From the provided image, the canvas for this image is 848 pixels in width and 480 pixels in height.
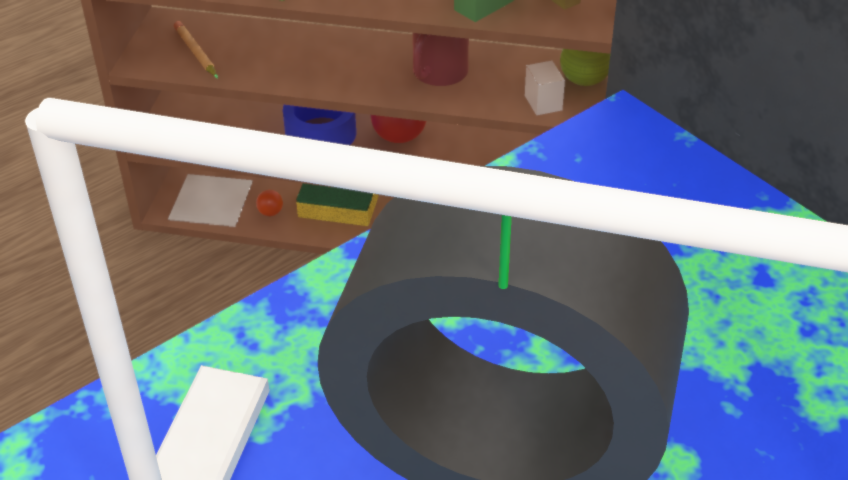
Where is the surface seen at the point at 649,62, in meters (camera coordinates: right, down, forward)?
(0.119, -0.093, 0.663)

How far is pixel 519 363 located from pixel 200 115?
1438mm

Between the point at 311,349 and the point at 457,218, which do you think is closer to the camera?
the point at 457,218

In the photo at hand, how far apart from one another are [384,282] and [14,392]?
1.492m

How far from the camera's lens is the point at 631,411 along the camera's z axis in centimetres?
36.2

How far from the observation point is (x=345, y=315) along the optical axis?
1.207ft

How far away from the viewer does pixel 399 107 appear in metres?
1.697

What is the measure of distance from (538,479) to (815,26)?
0.275 metres

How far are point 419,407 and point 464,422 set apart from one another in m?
0.017

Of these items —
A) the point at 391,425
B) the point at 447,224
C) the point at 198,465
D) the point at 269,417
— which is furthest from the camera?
the point at 269,417

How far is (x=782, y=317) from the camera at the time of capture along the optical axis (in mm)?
568

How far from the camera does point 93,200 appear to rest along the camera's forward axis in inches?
79.17

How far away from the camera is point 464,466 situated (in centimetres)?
40.8

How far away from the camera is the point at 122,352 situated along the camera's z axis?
15.93 inches

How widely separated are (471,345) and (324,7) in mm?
1128

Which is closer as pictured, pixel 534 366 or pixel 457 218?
pixel 457 218

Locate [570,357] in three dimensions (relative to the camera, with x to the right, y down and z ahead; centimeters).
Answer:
(6.4, 5.1, 55.2)

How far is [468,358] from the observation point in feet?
1.433

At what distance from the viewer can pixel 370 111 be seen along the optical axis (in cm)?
170.7

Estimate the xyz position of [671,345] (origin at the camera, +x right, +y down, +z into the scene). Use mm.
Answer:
(72, 31, 369)

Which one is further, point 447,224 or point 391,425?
point 391,425

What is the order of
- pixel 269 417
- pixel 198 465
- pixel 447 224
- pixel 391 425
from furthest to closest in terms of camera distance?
pixel 269 417 → pixel 198 465 → pixel 391 425 → pixel 447 224

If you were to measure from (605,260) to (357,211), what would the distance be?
1571 millimetres
